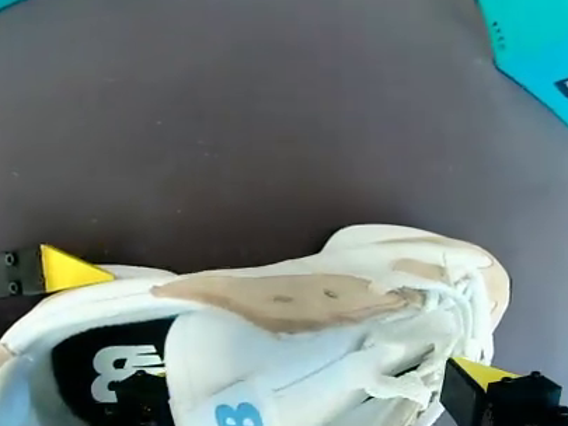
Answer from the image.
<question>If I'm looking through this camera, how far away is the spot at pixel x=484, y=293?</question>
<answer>About 11.3 cm.</answer>
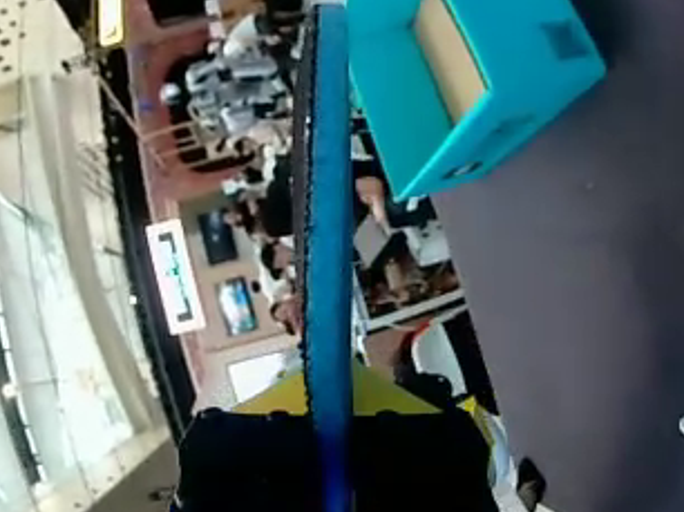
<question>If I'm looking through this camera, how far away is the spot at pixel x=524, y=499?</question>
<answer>About 84.2 cm.</answer>
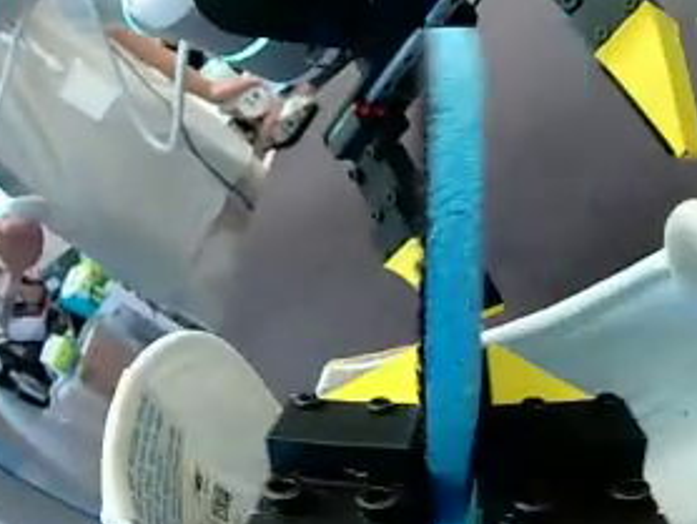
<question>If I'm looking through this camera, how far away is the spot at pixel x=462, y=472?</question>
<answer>About 8.0 cm.</answer>
